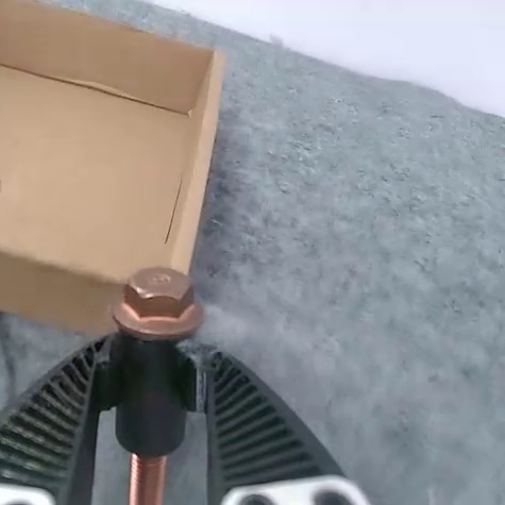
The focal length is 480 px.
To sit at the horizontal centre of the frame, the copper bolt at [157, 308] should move right.
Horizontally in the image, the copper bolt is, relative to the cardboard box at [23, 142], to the right.
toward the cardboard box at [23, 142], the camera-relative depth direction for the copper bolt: farther
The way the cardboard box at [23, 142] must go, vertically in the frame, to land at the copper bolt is down.
